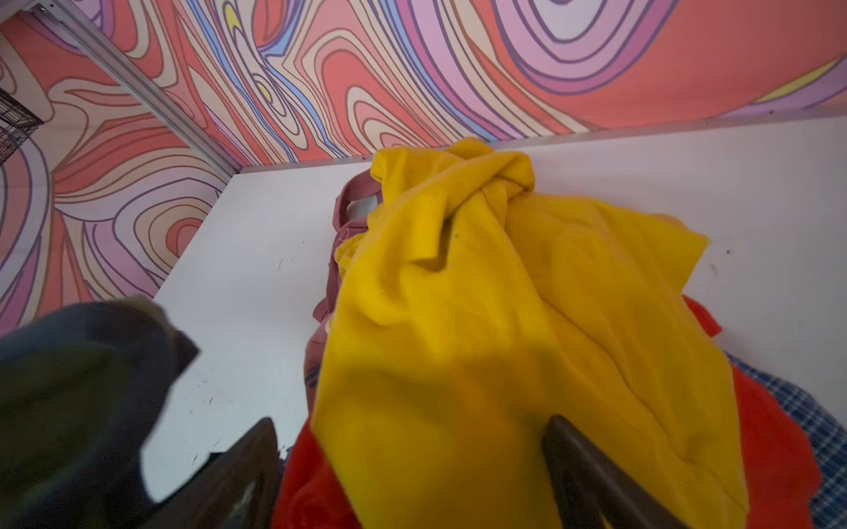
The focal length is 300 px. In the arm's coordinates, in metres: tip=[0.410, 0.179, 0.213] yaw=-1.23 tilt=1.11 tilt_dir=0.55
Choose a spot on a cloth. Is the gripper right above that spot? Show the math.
Cloth: at (492, 278)
Spot straight below the gripper: (496, 459)
Gap right in the image ≈ 0.035 m
Gap up in the image ≈ 0.047 m
Image right, in the arm's axes = (cos(yaw), sin(yaw)) = (cos(-1.23), sin(-1.23)) = (0.334, -0.942)
Image up, in the arm's axes = (-sin(yaw), cos(yaw)) = (0.942, 0.334)
Move = gap right · image right + gap up · image up = 0.035 · (0.334, -0.942) + 0.047 · (0.942, 0.334) = (0.056, -0.017) m
Goal = tip + move = (0.410, 0.179) + (0.056, -0.017) = (0.466, 0.162) m
Length of the move = √(0.056² + (-0.017)²) = 0.059 m
Lined up (within 0.02 m)? 0.059 ≥ 0.02, so no
